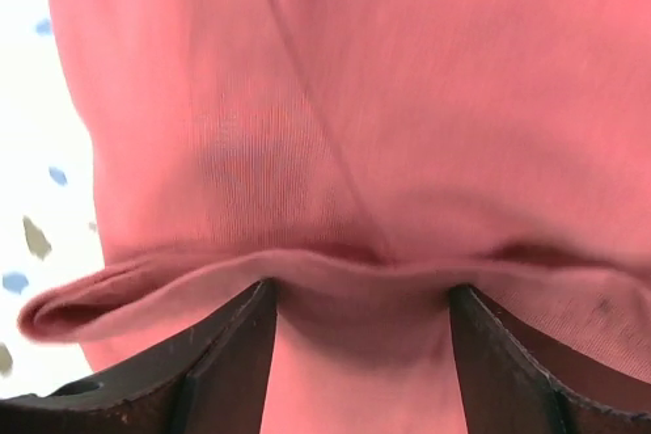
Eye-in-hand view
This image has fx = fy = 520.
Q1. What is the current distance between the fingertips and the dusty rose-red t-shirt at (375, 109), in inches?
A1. 2.1 inches

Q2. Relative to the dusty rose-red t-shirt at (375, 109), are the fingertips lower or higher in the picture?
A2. lower

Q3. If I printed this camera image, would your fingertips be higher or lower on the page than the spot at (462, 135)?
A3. lower

